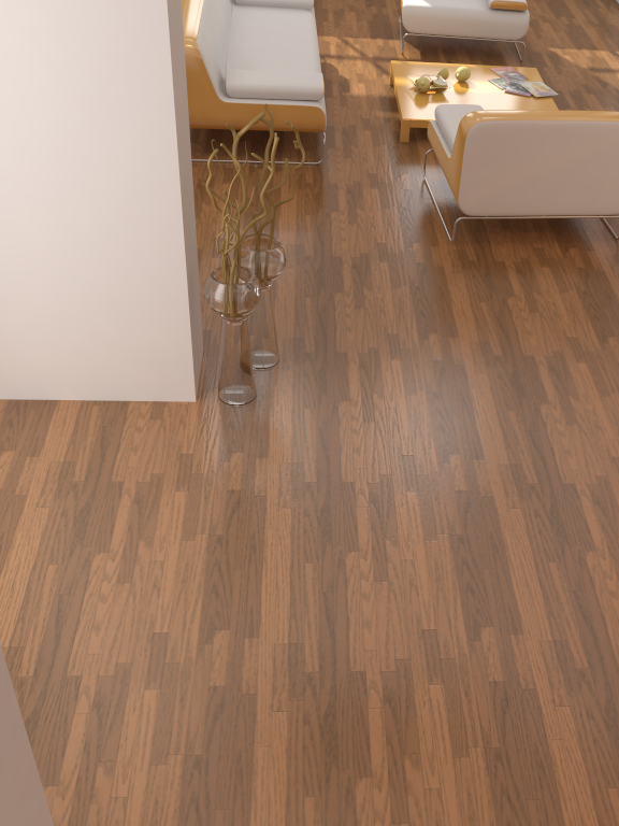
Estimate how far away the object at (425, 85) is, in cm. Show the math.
Endpoints: (411, 85), (447, 82)
Real size ~ 22.8 cm
Apparent size = sqrt((447 - 411)**2 + (85 - 82)**2) = 36 px
Focal length ~ 950 px
Depth = focal length * real size / apparent size = 950 * 22.8 / 36 = 601.7 cm
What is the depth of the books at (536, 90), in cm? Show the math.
Endpoints: (520, 82), (557, 95)
Real size ~ 25.4 cm
Apparent size = sqrt((557 - 520)**2 + (95 - 82)**2) = 39 px
Depth = focal length * real size / apparent size = 950 * 25.4 / 39 = 618.7 cm
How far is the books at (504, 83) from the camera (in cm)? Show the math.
Endpoints: (488, 81), (525, 89)
Real size ~ 24.8 cm
Apparent size = sqrt((525 - 488)**2 + (89 - 81)**2) = 38 px
Depth = focal length * real size / apparent size = 950 * 24.8 / 38 = 620.0 cm
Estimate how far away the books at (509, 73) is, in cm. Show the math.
Endpoints: (494, 67), (524, 81)
Real size ~ 22.2 cm
Apparent size = sqrt((524 - 494)**2 + (81 - 67)**2) = 33 px
Depth = focal length * real size / apparent size = 950 * 22.2 / 33 = 639.1 cm
